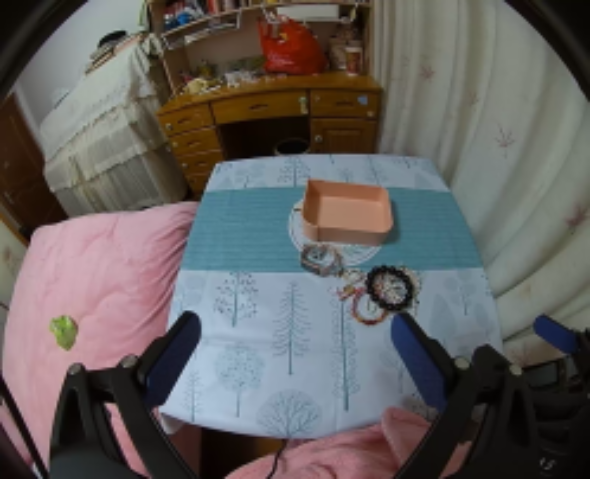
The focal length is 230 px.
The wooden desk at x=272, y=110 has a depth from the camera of 0.951 m.
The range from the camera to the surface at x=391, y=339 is 0.330 m.
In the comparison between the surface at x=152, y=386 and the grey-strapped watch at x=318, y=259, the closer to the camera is the surface at x=152, y=386.
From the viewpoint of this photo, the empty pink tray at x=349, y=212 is 0.479 m away.
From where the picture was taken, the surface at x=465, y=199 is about 0.440 m away.
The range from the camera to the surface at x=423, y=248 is 0.415 m.
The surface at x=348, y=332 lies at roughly 0.346 m from the camera.
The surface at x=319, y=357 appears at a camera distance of 0.328 m.
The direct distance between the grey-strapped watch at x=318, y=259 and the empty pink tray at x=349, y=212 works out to 0.137 m.
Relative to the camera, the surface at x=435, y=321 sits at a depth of 0.334 m.
